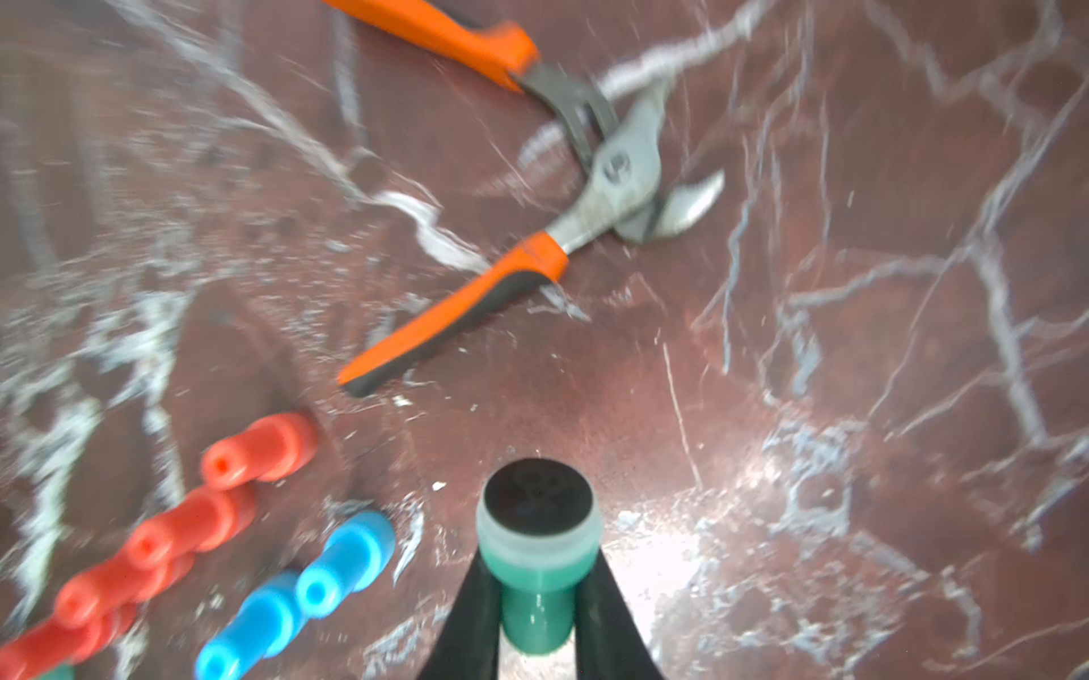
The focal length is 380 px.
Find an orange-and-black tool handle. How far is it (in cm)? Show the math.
Location: (535, 265)
Edges: (338, 382), (561, 248)
Apparent span = √((561 - 338)² + (382 - 248)²) = 260 px
Actual span ≈ 10.7 cm
Distance from the camera = focal length · actual span / apparent span = 380 · 10.7 / 260 = 15.6 cm
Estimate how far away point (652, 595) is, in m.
0.17
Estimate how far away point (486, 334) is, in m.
0.18
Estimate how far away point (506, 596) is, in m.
0.07
